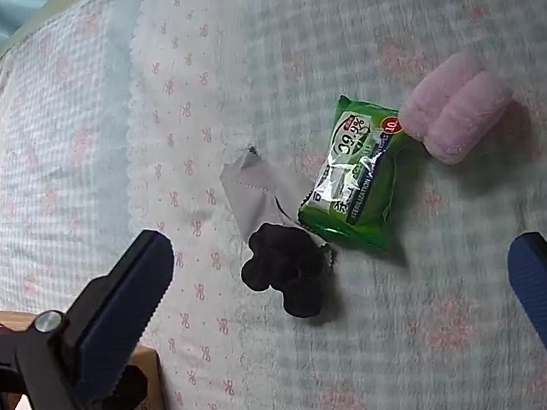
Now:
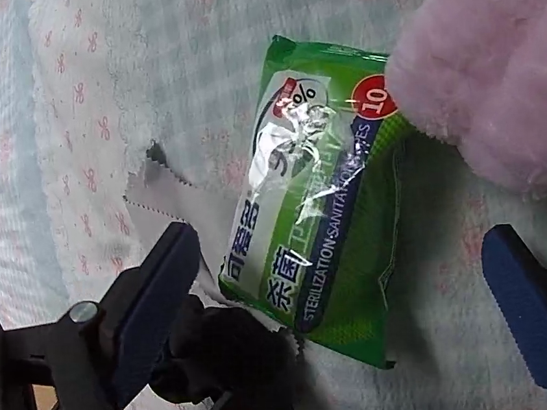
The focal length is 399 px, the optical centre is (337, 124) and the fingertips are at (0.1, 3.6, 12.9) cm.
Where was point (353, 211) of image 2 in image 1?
[376, 174]
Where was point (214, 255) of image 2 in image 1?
[294, 200]
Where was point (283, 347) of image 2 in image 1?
[322, 260]
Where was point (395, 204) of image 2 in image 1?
[394, 175]
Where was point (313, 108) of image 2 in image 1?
[362, 128]
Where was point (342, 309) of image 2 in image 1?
[365, 221]
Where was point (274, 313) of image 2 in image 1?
[332, 220]
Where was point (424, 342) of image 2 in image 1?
[402, 252]
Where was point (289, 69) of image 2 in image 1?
[351, 111]
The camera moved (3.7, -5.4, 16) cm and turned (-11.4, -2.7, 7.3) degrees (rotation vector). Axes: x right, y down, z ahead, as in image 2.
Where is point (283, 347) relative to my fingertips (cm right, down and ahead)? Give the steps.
In image 1: (322, 260)
Lens distortion: too large to triangulate
Depth ≈ 14.9 cm
Right of the camera ≈ -2.3 cm
Down from the camera ≈ 9.5 cm
Offset = (right, down, depth) - fingertips = (-2.3, 9.5, 14.9) - (0.1, 3.6, 12.9) = (-2.4, 5.9, 2.0) cm
Between the fingers? no
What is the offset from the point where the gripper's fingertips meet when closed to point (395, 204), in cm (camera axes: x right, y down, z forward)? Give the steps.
In image 1: (394, 175)
Lens distortion: small
Without the rotation = (394, 175) rotated by (11.4, 2.7, -7.3) degrees = (414, 87)
Parallax in y = 87 - 204 = -117 px
Pixels from centre = 87 - 124 = -37 px
Depth = (focal length × move down - pixels from centre × move ahead) / parallax = (399 × (-5.4) - (-37) × 16) / (-117) = (-2154.6 - (-592)) / (-117) = -1562.6 / (-117) = 13.4 cm
Right of the camera = (x - centre x) × depth / focal length = (395 - 337) × 13.4 / 399 = 1.9 cm
Down from the camera = (y - centre y) × depth / focal length = (204 - 124) × 13.4 / 399 = 2.7 cm
Offset = (right, down, depth) - fingertips = (1.9, 2.7, 13.4) - (0.1, 3.6, 12.9) = (1.8, -0.9, 0.5) cm
Between the fingers? maybe
